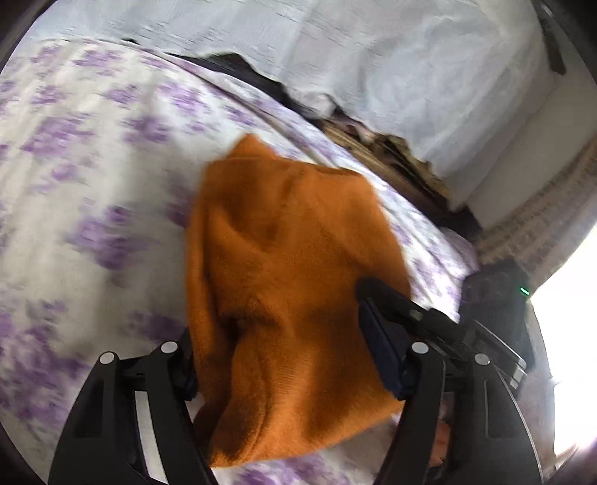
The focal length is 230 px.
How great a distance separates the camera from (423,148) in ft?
1.669

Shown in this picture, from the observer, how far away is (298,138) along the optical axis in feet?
0.993

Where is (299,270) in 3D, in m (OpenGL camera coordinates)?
(0.002, -0.013, -0.122)

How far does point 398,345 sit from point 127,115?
0.258m

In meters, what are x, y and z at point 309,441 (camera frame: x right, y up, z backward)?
(0.006, -0.093, -0.079)

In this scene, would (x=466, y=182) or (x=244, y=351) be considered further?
(x=466, y=182)

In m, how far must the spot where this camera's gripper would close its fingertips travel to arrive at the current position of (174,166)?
0.142

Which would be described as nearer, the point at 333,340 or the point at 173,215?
the point at 333,340

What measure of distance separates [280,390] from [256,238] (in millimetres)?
77

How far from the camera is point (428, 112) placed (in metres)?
0.437

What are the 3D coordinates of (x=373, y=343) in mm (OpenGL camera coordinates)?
(35, -45, -94)

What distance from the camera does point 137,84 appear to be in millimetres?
161

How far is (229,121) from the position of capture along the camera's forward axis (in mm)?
247

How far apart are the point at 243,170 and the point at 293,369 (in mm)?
118

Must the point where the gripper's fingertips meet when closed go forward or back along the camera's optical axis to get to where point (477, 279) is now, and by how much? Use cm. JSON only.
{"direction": "forward", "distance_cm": 4.4}

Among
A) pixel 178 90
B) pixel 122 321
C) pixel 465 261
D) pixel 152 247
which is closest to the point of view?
pixel 122 321

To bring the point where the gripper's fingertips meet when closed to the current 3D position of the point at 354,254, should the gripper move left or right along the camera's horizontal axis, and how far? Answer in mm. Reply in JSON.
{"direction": "right", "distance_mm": 38}

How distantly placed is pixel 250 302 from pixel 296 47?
48.1cm

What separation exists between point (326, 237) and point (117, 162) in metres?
0.159

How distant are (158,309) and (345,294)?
0.104m

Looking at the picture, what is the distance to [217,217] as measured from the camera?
0.402ft

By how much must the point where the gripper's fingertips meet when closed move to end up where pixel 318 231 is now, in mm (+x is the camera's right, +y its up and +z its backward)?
(14, 43, -6)

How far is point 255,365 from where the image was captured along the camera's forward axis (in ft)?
0.285

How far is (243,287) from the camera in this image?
103 mm

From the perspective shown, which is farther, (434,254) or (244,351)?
(434,254)

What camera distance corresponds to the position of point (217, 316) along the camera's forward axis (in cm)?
9.8

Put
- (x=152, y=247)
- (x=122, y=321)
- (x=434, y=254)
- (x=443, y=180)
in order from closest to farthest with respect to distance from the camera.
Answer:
(x=122, y=321)
(x=152, y=247)
(x=434, y=254)
(x=443, y=180)
